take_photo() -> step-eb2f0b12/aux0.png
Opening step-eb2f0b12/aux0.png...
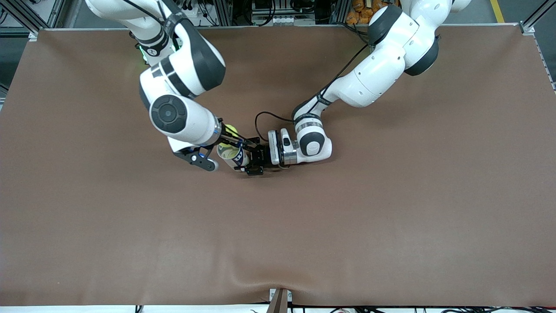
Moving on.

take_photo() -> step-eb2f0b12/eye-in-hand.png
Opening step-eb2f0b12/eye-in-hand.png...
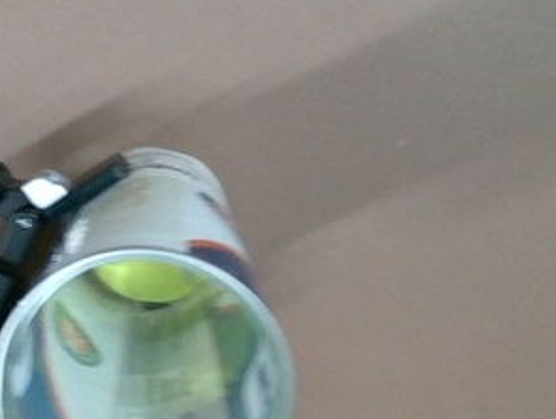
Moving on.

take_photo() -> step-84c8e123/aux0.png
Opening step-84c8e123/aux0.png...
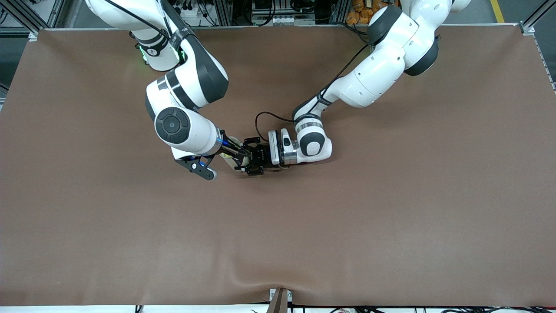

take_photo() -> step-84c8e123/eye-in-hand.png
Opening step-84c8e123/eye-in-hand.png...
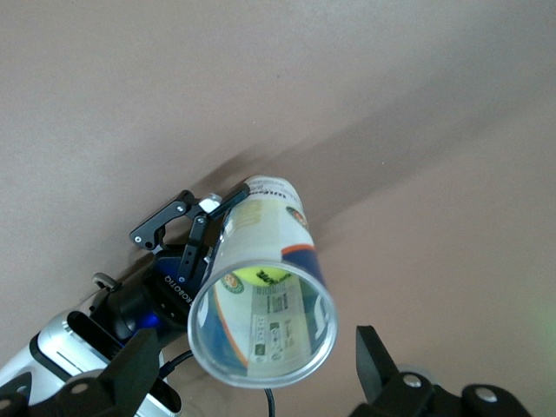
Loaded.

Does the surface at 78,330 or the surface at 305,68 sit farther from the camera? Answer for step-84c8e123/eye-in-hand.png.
The surface at 305,68, it's more distant.
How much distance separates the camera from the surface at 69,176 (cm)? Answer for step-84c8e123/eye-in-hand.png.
It's 34.6cm away.
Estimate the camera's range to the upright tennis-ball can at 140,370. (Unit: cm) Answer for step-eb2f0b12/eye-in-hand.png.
Maybe 25.7cm.
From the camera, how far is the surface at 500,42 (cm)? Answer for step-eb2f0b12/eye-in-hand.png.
Depth: 38.2cm.
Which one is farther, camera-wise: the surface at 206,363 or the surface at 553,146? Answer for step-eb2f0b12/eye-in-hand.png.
Probably the surface at 553,146.
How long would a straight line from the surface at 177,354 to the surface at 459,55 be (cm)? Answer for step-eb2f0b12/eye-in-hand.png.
roughly 21.1cm
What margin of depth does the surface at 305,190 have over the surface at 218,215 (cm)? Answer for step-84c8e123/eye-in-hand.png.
The surface at 305,190 is farther by 8.4cm.
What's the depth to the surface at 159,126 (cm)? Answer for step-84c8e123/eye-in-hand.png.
That's 33.2cm.
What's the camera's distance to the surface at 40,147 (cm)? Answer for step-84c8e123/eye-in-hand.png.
Close to 33.4cm.
